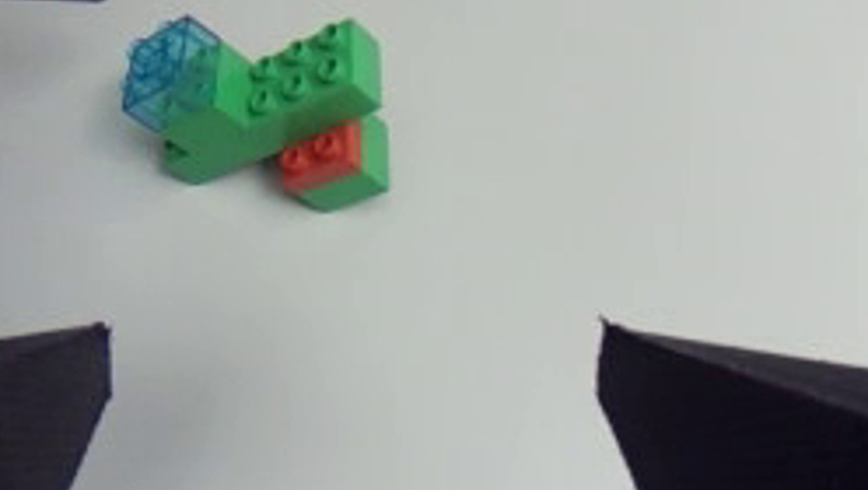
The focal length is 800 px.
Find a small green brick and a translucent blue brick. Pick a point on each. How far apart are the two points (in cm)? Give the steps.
Small green brick: pixel (330, 197), depth ≈ 30.9 cm
Translucent blue brick: pixel (166, 54), depth ≈ 28.6 cm
Offset across the image ≈ 8.1 cm
Depth offset = 30.9 − 28.6 = 2.3 cm
Straight-line distance = √(offset across the image² + depth offset²) = √(8.1² + 2.3²) = 8.4 cm
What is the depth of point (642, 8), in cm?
37.3
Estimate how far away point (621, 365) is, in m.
0.108
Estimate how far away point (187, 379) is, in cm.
28.6
